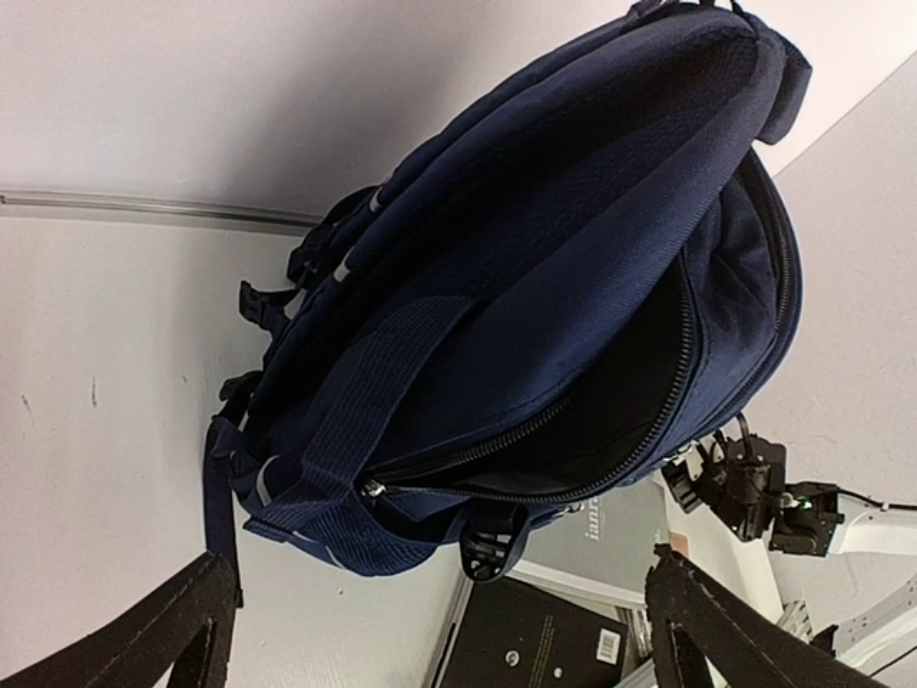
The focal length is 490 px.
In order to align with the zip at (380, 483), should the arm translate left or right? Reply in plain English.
To grasp the zip at (380, 483), the jaws have to slide left.
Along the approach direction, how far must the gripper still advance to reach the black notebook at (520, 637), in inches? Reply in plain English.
The gripper's remaining advance to be level with the black notebook at (520, 637) is 6.8 in.
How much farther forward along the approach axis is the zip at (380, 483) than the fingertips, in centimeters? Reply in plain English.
The approach depth from the fingertips to the zip at (380, 483) is about 8.8 cm.
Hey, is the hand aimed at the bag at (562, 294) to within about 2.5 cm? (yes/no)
No.
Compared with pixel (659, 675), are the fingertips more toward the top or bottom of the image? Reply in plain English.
The fingertips are closer to the top edge than pixel (659, 675).
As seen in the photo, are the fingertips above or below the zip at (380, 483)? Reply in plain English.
In the photo, the fingertips are below the zip at (380, 483).
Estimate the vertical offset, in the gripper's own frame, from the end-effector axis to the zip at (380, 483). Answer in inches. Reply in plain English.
In the tool frame, the vertical correction needed to align with the zip at (380, 483) is 2.1 in down.
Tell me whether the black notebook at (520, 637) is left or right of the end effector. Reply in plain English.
Relative to the end effector, the black notebook at (520, 637) falls on the right.
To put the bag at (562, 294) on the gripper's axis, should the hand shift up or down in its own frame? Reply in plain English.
In the end effector's frame, the vertical direction toward the bag at (562, 294) is up.
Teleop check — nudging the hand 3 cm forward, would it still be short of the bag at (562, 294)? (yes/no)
Yes.
